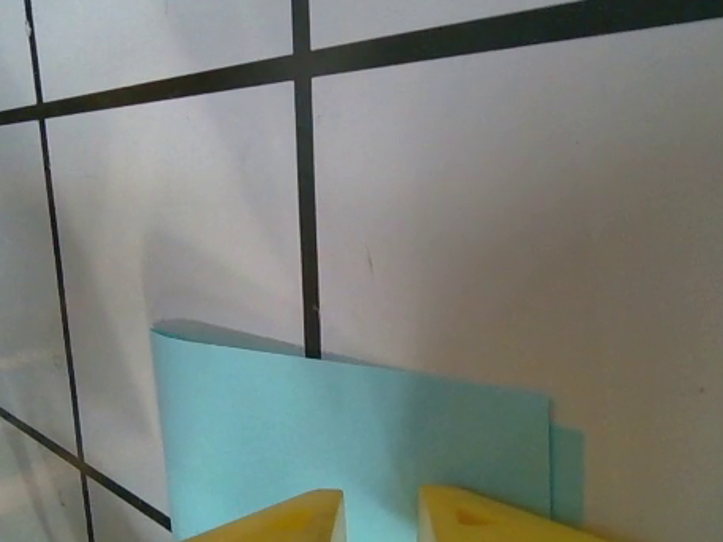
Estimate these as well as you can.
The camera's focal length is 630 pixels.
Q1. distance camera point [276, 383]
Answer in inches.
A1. The depth is 4.5 in.

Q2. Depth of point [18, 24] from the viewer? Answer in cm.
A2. Close to 16.5 cm.

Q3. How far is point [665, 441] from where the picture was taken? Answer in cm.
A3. 6.9 cm, roughly.

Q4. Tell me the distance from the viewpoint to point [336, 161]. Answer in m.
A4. I'd estimate 0.096 m.

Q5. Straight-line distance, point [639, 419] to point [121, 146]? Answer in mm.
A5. Around 117 mm.

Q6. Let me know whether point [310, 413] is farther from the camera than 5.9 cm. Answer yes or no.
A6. Yes

